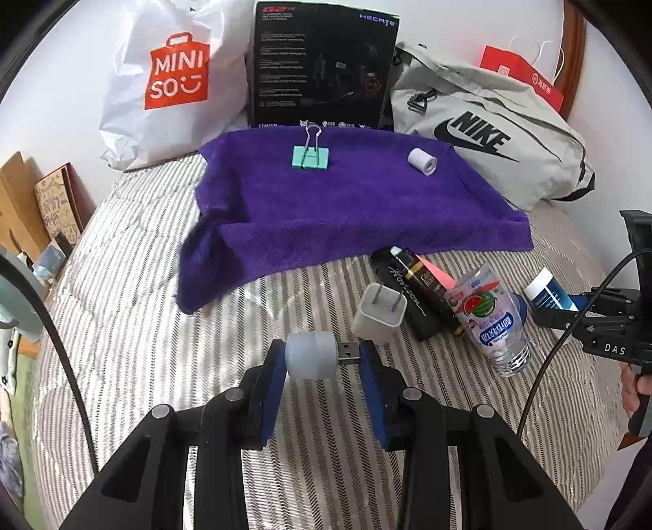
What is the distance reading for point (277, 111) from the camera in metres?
0.315

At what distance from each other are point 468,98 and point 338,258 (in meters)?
0.367

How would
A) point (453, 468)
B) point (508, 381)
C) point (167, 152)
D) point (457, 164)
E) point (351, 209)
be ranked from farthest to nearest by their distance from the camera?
point (457, 164)
point (167, 152)
point (351, 209)
point (508, 381)
point (453, 468)

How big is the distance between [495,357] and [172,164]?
16.99 inches

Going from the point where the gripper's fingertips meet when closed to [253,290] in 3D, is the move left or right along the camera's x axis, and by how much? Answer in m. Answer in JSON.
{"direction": "left", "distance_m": 0.049}

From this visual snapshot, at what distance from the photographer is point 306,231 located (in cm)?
16.9

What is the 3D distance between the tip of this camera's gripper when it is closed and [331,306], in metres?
0.047

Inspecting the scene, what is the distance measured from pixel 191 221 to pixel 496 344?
0.912 ft

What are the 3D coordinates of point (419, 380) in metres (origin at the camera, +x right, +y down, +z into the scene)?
(0.063, 0.063, 0.145)

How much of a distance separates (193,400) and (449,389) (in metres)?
0.164

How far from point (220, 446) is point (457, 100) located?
47.5 cm

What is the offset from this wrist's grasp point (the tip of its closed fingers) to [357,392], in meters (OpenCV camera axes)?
(0.021, 0.030, 0.008)

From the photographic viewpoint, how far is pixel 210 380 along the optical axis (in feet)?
0.441

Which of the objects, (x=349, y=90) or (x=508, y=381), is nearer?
(x=508, y=381)

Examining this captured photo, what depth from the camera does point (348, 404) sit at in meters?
0.134

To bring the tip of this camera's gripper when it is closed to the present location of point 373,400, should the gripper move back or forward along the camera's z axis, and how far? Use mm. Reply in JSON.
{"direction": "back", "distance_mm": 46}

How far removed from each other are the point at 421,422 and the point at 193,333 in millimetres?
147

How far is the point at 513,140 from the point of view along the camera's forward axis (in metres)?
0.247

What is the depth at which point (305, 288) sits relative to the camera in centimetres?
18.0

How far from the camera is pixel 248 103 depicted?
299mm

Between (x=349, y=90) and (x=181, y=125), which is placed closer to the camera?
(x=181, y=125)

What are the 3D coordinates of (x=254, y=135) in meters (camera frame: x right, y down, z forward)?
(-0.087, -0.189, 0.273)

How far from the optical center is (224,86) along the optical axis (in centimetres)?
23.6

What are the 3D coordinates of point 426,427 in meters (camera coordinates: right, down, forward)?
(0.030, 0.041, 0.059)

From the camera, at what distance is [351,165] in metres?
0.287

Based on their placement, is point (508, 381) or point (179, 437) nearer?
point (179, 437)

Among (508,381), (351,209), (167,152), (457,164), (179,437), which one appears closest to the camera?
(179,437)
